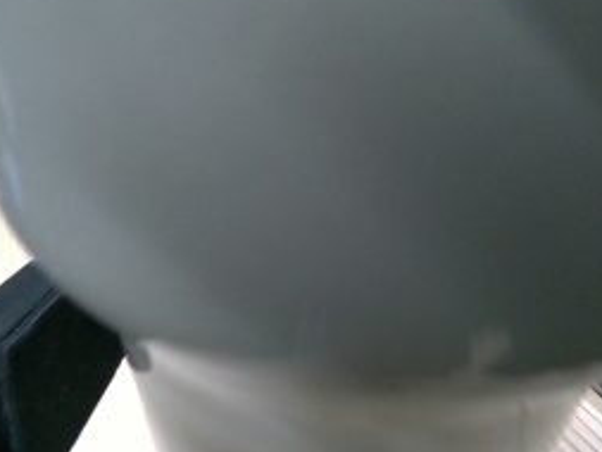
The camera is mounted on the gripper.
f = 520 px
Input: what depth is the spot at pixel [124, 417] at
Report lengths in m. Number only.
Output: 0.195
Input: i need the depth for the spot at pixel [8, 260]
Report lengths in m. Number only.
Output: 0.263
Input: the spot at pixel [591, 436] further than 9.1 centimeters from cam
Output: Yes
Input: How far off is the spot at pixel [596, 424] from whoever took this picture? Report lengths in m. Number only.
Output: 0.198
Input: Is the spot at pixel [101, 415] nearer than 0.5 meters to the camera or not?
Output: Yes
